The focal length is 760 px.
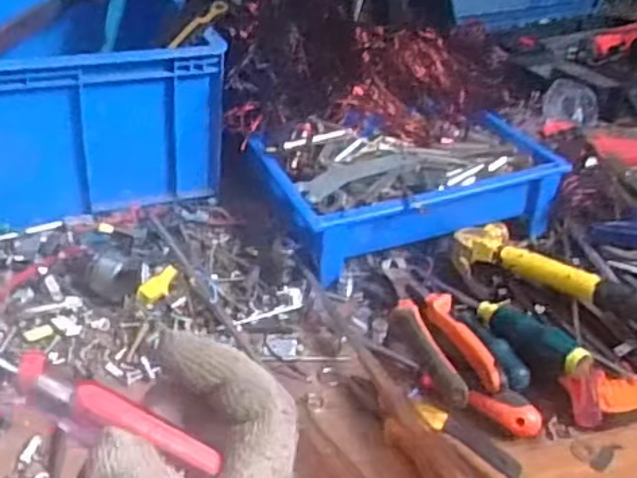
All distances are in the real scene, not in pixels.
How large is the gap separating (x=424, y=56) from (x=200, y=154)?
278mm

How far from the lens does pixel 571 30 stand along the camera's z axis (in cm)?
129.7

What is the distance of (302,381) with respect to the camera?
0.649 meters

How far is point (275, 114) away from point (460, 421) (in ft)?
1.215

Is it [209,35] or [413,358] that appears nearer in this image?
[413,358]

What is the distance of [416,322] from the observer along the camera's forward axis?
0.664 m

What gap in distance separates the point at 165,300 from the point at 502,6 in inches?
35.56

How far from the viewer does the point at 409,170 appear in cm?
80.5

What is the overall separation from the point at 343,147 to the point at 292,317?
0.220 metres

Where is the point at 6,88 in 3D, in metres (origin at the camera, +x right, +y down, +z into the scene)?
(-0.288, -0.139, 0.695)

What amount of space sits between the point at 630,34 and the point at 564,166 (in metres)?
0.583

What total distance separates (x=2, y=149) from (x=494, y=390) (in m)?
0.503

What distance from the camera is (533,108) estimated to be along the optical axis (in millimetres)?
1038

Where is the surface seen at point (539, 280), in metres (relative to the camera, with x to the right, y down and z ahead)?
(0.215, 0.040, 0.737)

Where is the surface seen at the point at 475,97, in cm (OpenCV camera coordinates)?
(19.0, -17.0, 91.2)

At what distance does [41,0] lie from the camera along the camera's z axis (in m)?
0.925

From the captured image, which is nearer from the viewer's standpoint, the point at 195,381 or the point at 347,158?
the point at 195,381

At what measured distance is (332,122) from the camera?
85.1 cm

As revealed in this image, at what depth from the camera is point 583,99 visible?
3.358 ft

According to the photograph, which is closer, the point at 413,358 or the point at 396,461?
the point at 396,461

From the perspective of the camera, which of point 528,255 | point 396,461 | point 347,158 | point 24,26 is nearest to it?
point 396,461

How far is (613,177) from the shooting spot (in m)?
0.926

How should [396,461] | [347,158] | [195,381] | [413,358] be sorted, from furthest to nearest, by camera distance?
[347,158]
[413,358]
[396,461]
[195,381]
